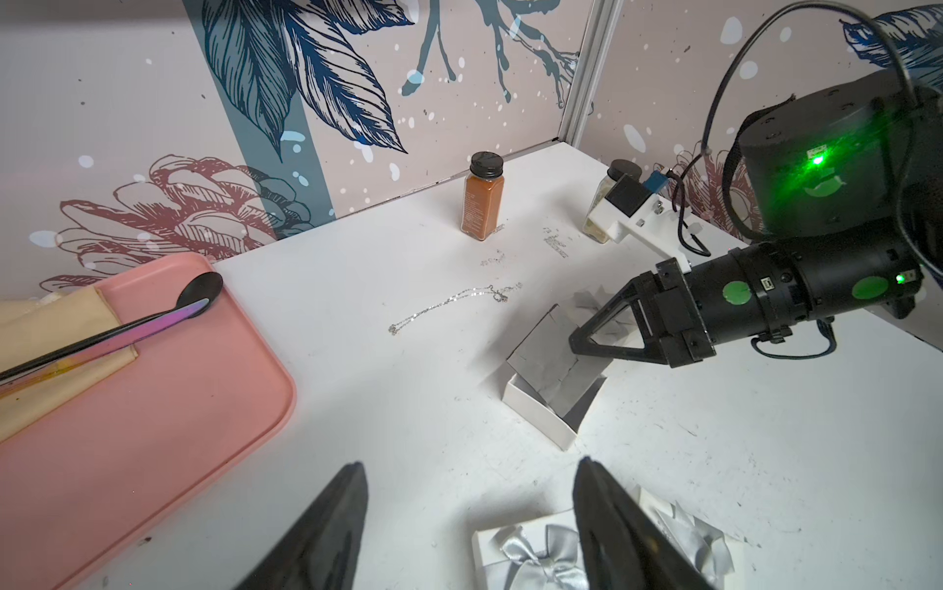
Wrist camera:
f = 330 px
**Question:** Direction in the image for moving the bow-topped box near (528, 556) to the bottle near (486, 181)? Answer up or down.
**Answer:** Up.

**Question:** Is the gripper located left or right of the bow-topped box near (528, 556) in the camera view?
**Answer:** Left.

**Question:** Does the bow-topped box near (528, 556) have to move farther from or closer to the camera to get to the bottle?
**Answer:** Farther.

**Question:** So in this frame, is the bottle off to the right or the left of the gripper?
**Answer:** Right.

